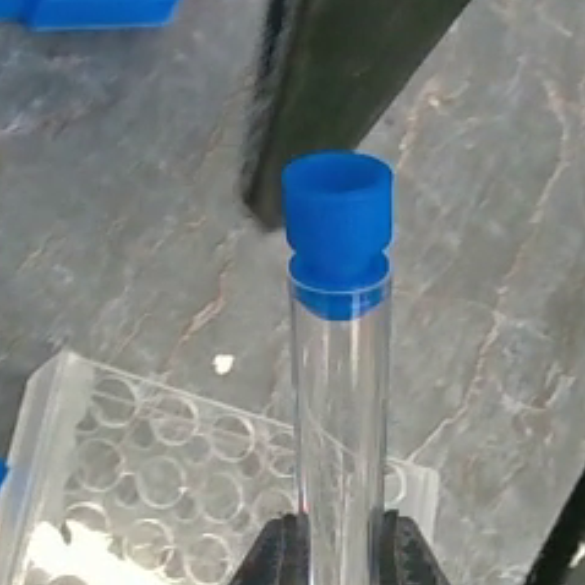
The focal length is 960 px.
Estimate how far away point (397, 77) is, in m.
0.153
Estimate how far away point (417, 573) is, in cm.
11.7
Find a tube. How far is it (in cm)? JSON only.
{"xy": [336, 197], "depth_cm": 10.4}
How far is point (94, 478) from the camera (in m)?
0.296
